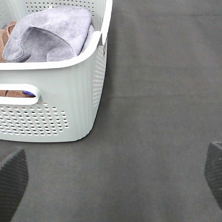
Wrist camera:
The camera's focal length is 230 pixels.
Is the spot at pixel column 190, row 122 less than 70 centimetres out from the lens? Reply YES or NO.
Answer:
YES
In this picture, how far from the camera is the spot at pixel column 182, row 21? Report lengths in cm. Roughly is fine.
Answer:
The depth is 64 centimetres.
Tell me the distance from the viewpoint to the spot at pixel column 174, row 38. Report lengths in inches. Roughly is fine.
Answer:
Roughly 23 inches from the viewpoint.
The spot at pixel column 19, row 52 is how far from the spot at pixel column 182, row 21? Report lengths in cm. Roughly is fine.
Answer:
46 centimetres
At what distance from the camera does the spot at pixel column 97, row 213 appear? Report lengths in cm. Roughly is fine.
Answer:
34 centimetres or so.
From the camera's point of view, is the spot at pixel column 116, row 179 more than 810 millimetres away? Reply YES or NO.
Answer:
NO
